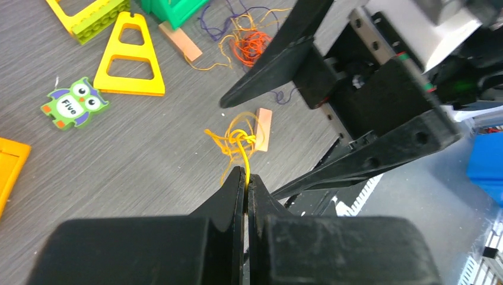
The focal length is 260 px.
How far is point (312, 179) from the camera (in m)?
0.182
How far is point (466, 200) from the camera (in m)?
0.668
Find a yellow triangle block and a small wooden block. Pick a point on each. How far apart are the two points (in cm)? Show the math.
Yellow triangle block: at (119, 50), depth ≈ 37.2 cm
Small wooden block: at (182, 41), depth ≈ 41.3 cm
Gap across the image ≈ 8.6 cm
Depth gap = 41.3 − 37.2 = 4.1 cm
Total distance = √(gap across the image² + depth gap²) = √(8.6² + 4.1²) = 9.5 cm
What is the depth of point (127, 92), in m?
0.380
